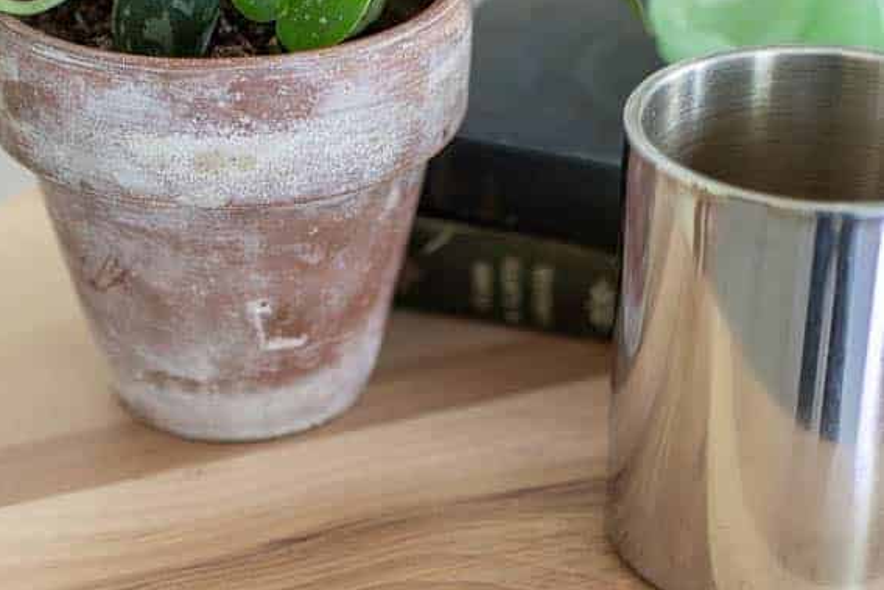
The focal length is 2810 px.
Input: Is the dark green book spine small enough across to fit a 10 mm opening? Return a boolean.
Output: False
Input: Say the depth of the terracotta pot at x=229, y=201. Use mm. Roughly is fine. Number only.
Output: 699
Input: Please compute the straight-line distance between the pot rim at x=223, y=64 and the dark green book spine at x=509, y=279. Use mm. Roughly is fine. Number only.
Output: 164
